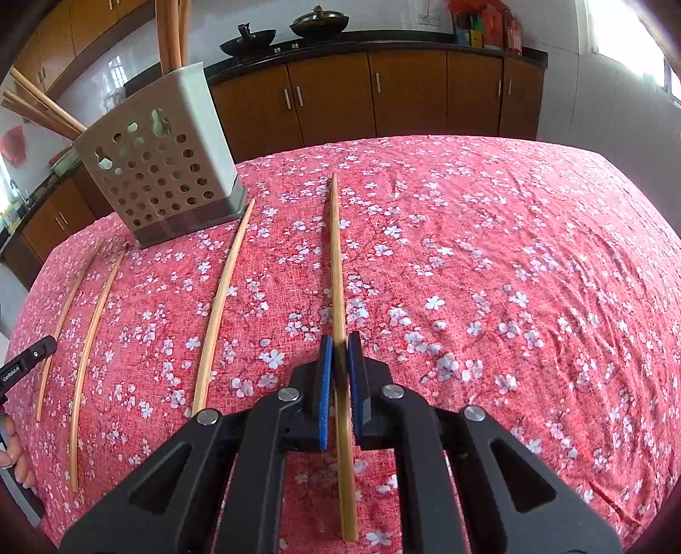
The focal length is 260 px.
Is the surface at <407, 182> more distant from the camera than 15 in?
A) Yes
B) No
B
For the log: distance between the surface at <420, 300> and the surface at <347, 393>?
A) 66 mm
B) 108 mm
A
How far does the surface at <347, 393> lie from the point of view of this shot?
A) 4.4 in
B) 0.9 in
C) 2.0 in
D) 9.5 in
A
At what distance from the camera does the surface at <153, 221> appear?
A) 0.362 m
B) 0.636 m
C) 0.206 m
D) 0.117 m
C
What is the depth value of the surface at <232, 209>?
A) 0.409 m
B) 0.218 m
B
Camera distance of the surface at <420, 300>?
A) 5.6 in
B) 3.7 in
A
